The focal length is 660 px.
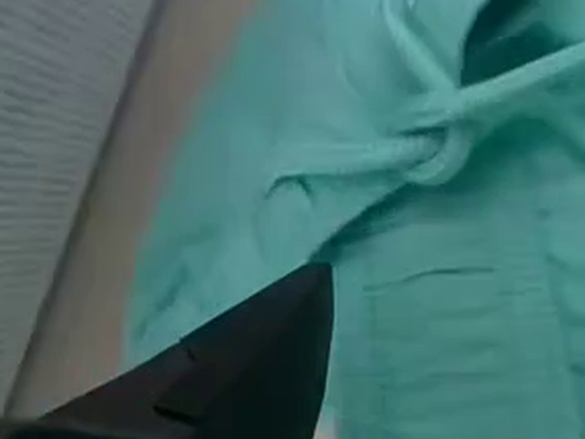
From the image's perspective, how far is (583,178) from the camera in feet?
0.548

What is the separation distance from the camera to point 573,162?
0.169m

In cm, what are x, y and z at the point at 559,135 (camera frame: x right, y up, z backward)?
(7.2, 2.3, -16.9)

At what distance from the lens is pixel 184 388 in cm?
6.9

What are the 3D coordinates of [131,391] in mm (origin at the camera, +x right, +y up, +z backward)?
(-15, -17, -69)

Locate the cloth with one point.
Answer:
(482, 401)

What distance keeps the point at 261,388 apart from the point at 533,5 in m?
0.136

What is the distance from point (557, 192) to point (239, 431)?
129 mm

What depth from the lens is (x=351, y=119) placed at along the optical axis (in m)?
0.187

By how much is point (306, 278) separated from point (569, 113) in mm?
104

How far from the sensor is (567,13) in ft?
0.548

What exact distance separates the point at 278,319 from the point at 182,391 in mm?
19

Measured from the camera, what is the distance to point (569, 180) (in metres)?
0.169

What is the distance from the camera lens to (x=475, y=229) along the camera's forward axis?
178mm

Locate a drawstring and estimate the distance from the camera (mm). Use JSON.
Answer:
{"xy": [445, 143], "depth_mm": 168}

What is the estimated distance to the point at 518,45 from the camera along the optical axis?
17.2cm
